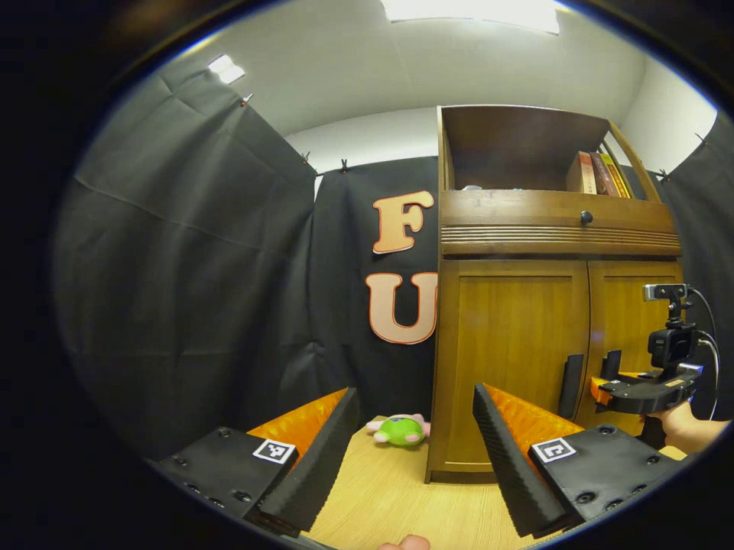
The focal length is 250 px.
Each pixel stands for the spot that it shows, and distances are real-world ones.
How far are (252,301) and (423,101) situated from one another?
271.4cm

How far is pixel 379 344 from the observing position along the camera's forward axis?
1.027 m

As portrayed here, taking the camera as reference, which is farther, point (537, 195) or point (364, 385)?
point (364, 385)

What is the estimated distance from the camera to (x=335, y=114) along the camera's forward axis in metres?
2.357

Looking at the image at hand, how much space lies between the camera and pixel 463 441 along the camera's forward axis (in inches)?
13.50

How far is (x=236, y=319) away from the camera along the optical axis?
68.2 centimetres

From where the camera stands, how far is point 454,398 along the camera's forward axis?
370 mm

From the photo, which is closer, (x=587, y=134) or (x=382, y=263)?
(x=587, y=134)

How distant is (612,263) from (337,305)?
1034mm

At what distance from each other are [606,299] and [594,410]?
253 mm

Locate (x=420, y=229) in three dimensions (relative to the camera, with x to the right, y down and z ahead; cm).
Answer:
(22.1, -22.1, 100.3)

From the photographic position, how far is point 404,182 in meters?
1.115

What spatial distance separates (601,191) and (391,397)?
121.0cm

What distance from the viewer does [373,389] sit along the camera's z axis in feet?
3.342

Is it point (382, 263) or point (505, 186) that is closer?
point (505, 186)

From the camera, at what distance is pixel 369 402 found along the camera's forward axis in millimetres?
1022

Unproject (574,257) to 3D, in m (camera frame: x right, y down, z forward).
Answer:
(0.375, -0.039, 0.328)

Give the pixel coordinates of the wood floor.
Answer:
[400, 504]

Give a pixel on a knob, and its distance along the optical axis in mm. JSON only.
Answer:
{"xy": [586, 217], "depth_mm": 300}
